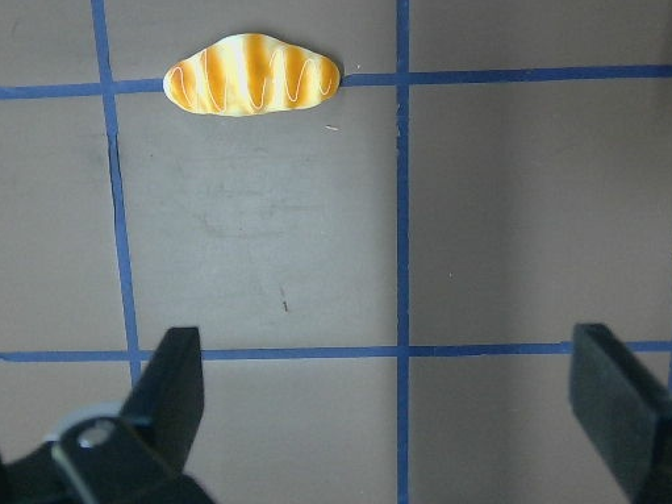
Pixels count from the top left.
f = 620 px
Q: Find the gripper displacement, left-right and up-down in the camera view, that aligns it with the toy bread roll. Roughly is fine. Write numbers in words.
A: left by nine centimetres, then up by five centimetres
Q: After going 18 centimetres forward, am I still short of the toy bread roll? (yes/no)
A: yes
